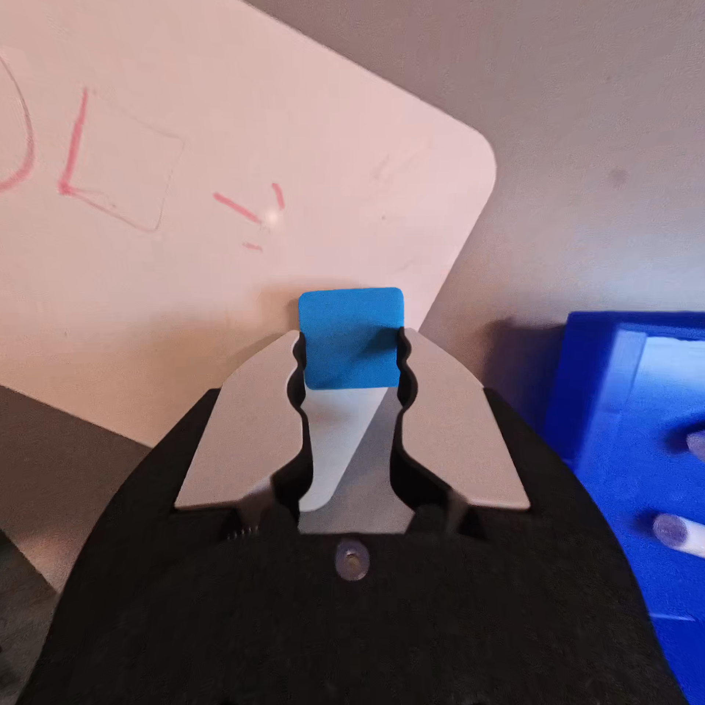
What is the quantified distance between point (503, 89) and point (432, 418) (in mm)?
161

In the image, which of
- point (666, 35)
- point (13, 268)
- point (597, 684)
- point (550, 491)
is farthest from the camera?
point (13, 268)

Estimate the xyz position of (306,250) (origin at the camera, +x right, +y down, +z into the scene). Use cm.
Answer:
(-2.5, -5.4, 15.7)

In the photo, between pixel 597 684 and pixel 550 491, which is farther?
pixel 550 491

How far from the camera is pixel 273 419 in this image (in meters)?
0.082

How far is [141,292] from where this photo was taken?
0.536 feet

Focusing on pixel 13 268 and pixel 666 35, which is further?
pixel 13 268

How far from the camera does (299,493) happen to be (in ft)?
0.246

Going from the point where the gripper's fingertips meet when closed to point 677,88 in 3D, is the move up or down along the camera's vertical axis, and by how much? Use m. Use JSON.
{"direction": "up", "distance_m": 0.114}

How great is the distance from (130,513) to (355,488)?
0.146 meters

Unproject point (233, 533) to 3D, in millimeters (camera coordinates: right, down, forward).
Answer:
(-25, 38, 62)

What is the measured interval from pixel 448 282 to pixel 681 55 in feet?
0.461

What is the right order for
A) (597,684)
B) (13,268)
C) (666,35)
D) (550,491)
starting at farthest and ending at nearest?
(13,268)
(666,35)
(550,491)
(597,684)

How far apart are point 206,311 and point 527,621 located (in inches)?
6.83

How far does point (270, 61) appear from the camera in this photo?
0.138 m

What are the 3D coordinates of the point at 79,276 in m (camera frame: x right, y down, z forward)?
(-0.150, -0.042, 0.162)

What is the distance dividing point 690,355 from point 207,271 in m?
0.268

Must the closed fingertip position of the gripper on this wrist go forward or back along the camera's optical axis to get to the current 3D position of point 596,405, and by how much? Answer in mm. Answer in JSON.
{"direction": "back", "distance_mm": 25}

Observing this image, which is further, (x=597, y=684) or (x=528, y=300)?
(x=528, y=300)

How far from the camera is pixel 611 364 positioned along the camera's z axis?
0.115 m

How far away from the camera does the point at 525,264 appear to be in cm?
15.5

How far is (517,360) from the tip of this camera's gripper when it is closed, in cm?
9.7

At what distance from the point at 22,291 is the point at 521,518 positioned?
251 mm

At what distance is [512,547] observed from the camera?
55 millimetres

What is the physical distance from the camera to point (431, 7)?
0.133m

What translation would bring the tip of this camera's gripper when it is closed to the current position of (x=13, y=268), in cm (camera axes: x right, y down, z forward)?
(-18.6, -3.8, 1.8)

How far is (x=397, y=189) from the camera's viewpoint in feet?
0.490
